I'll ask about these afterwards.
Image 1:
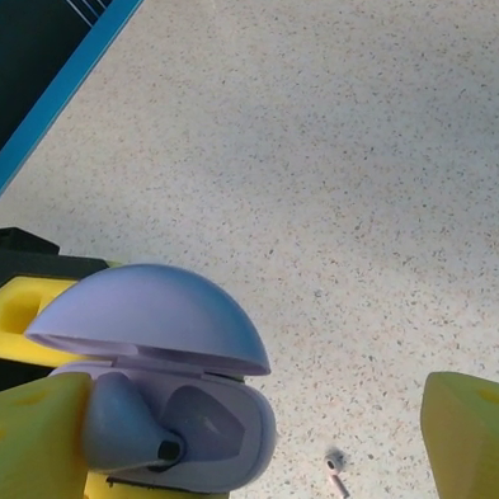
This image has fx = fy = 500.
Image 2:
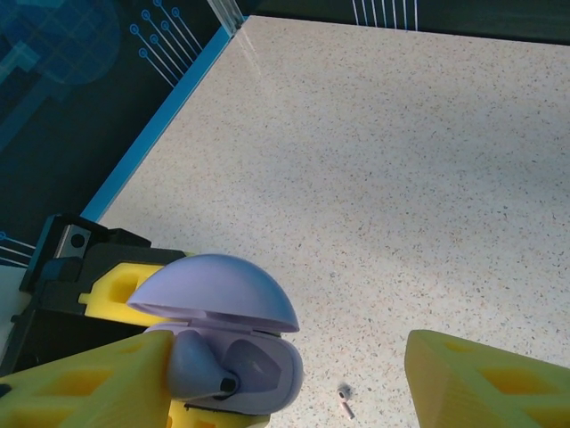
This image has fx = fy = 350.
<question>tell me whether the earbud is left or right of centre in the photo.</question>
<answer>left</answer>
